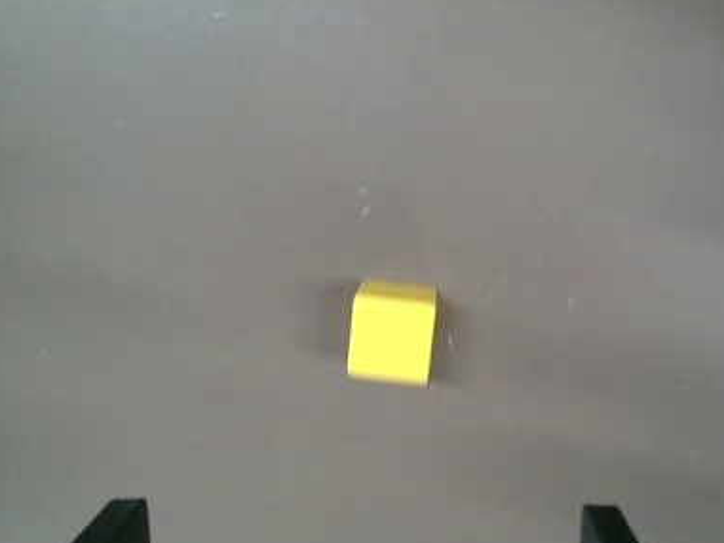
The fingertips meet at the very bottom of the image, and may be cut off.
Q1. The block — depth, in meters? Return JSON.
A1. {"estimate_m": 0.444}

